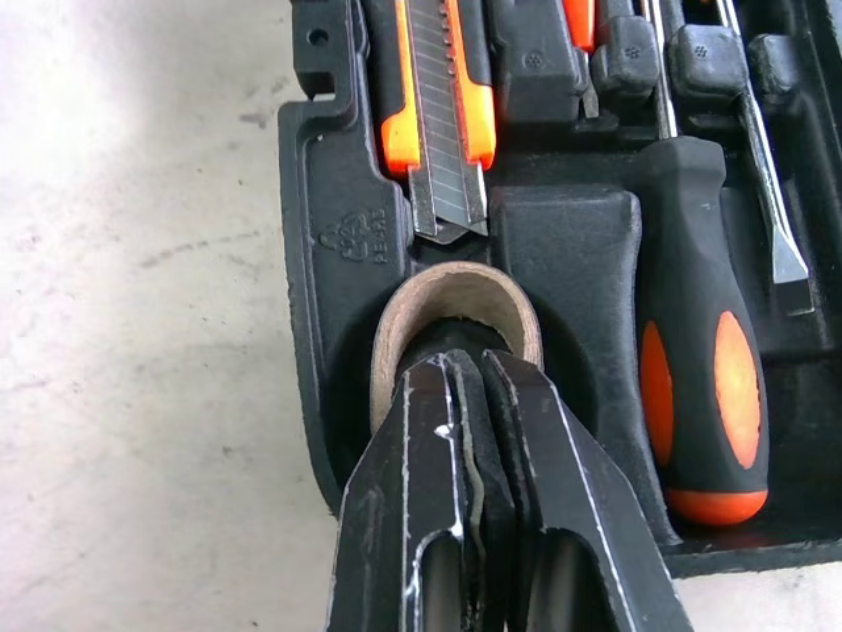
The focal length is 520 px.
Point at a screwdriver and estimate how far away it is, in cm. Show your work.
Position in the image: (430, 58)
Edges: (381, 124), (494, 112)
Size in pixels = √((494 - 381)² + (124 - 112)²) = 114 px
Physical size ≈ 2.7 cm
Depth = focal length × physical size / size in pixels = 520 × 2.7 / 114 = 12.3 cm
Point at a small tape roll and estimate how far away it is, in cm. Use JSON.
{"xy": [469, 290], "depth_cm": 10.3}
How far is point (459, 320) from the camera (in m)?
0.108
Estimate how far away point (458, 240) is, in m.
0.121
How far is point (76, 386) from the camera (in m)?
0.125
